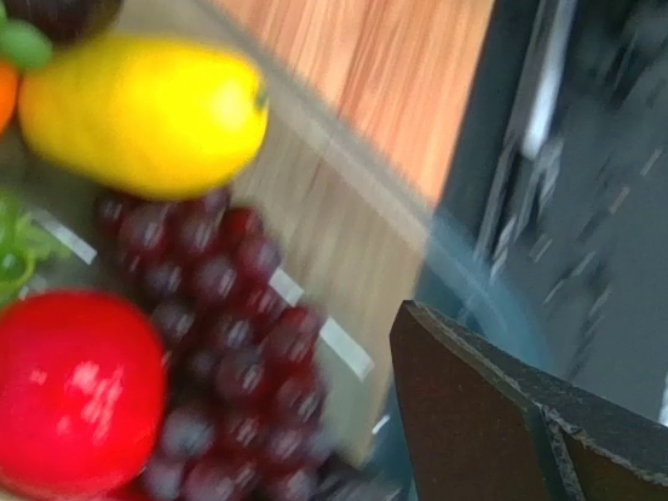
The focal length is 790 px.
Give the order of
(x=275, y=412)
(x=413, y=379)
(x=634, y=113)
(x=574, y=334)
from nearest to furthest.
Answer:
(x=413, y=379)
(x=275, y=412)
(x=574, y=334)
(x=634, y=113)

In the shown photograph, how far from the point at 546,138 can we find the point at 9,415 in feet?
1.074

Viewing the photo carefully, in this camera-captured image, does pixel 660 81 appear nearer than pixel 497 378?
No

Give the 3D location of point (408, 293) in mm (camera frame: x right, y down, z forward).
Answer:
(35, 21, 412)

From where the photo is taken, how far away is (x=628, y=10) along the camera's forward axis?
485 millimetres

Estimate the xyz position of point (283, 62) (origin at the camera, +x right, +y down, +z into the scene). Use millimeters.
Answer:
(-27, -97, 403)

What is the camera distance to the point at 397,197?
418 mm

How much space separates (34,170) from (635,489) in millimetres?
317

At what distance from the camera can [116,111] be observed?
280mm

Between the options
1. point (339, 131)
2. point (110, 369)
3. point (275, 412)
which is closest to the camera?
point (110, 369)

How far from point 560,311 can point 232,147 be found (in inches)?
9.05

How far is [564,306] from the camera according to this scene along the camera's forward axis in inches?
17.49

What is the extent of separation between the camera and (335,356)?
1.280ft

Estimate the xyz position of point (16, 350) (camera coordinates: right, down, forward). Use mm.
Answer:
(-110, 35, 258)

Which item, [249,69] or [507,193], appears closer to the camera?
[249,69]

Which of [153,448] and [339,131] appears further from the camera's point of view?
[339,131]

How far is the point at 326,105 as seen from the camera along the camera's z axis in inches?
15.79

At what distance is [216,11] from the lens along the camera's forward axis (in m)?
0.320

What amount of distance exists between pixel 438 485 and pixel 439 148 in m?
0.320

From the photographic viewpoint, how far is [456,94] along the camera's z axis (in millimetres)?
443

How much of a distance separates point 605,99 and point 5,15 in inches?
13.68

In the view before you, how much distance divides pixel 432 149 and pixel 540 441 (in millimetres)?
347

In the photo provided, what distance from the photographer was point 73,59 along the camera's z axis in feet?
0.929
